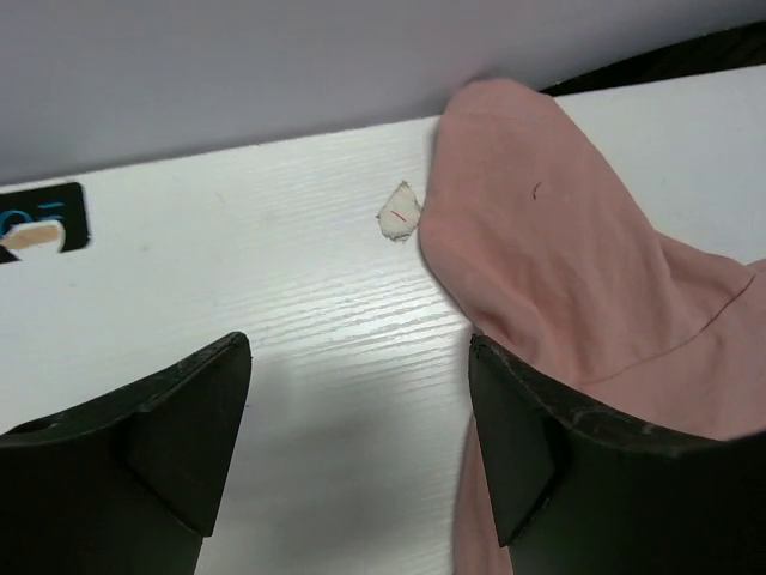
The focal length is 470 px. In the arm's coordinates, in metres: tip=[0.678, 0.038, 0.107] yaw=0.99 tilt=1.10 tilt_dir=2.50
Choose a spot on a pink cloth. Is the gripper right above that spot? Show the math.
Pink cloth: pixel (648, 322)
Going straight down, the gripper lands at: (345, 362)
Offset right in the image ≈ 0.154 m
Offset up in the image ≈ 0.020 m
Image right, in the arm's axes = (cos(yaw), sin(yaw)) = (cos(0.99), sin(0.99)) = (0.549, 0.836)
Image up, in the arm's axes = (-sin(yaw), cos(yaw)) = (-0.836, 0.549)
Move = offset right · image right + offset up · image up = 0.154 · (0.549, 0.836) + 0.020 · (-0.836, 0.549) = (0.068, 0.140) m
Goal = tip + move = (0.678, 0.038) + (0.068, 0.140) = (0.746, 0.178) m
Length of the move = √(0.068² + 0.140²) = 0.156 m
Lined up (within 0.02 m)? 0.156 ≥ 0.02, so no
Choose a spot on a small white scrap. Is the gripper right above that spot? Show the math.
Small white scrap: pixel (397, 216)
Going straight down, the gripper lands at: (345, 362)
Offset right in the image ≈ 0.026 m
Offset up in the image ≈ 0.075 m
Image right, in the arm's axes = (cos(yaw), sin(yaw)) = (cos(0.99), sin(0.99)) = (0.549, 0.836)
Image up, in the arm's axes = (-sin(yaw), cos(yaw)) = (-0.836, 0.549)
Move = offset right · image right + offset up · image up = 0.026 · (0.549, 0.836) + 0.075 · (-0.836, 0.549) = (-0.048, 0.063) m
Goal = tip + move = (0.678, 0.038) + (-0.048, 0.063) = (0.630, 0.101) m
Length of the move = √((-0.048)² + 0.063²) = 0.079 m
Lined up (within 0.02 m)? 0.079 ≥ 0.02, so no
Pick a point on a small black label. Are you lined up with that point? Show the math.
Small black label: pixel (25, 209)
Going straight down, the gripper lands at: (345, 362)
Offset right in the image ≈ -0.158 m
Offset up in the image ≈ 0.073 m
Image right, in the arm's axes = (cos(yaw), sin(yaw)) = (cos(0.99), sin(0.99)) = (0.549, 0.836)
Image up, in the arm's axes = (-sin(yaw), cos(yaw)) = (-0.836, 0.549)
Move = offset right · image right + offset up · image up = -0.158 · (0.549, 0.836) + 0.073 · (-0.836, 0.549) = (-0.148, -0.092) m
Goal = tip + move = (0.678, 0.038) + (-0.148, -0.092) = (0.530, -0.054) m
Length of the move = √((-0.148)² + (-0.092)²) = 0.174 m
Lined up (within 0.02 m)? 0.174 ≥ 0.02, so no
